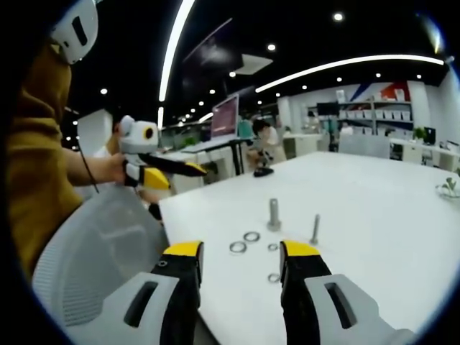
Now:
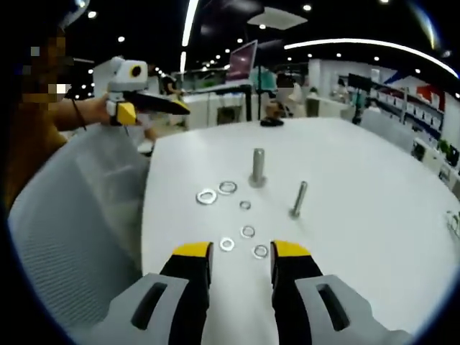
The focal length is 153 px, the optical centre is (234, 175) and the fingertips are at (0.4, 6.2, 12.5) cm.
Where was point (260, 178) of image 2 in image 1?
[277, 222]
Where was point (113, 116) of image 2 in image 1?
[137, 179]
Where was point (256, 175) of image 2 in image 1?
[274, 221]
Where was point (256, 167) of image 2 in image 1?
[273, 215]
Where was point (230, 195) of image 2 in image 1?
[257, 242]
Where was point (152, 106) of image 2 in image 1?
[168, 168]
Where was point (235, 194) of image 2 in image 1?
[261, 240]
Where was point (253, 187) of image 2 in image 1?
[273, 231]
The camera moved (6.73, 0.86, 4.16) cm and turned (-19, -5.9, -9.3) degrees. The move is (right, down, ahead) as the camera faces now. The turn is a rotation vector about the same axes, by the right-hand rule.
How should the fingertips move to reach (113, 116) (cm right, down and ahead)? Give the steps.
Same point in image 1: (137, 179)
Lens distortion: too large to triangulate
Estimated depth ≈ 16.9 cm
Right of the camera ≈ -18.9 cm
Down from the camera ≈ -9.3 cm
Offset = (right, down, depth) - fingertips = (-18.9, -9.3, 16.9) - (0.4, 6.2, 12.5) = (-19.3, -15.5, 4.4) cm
Between the fingers? no
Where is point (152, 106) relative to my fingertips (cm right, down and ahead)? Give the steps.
Same point in image 1: (168, 168)
Lens distortion: too large to triangulate
Estimated depth ≈ 23.0 cm
Right of the camera ≈ -15.2 cm
Down from the camera ≈ -12.8 cm
Offset = (right, down, depth) - fingertips = (-15.2, -12.8, 23.0) - (0.4, 6.2, 12.5) = (-15.6, -19.0, 10.5) cm
Between the fingers? no
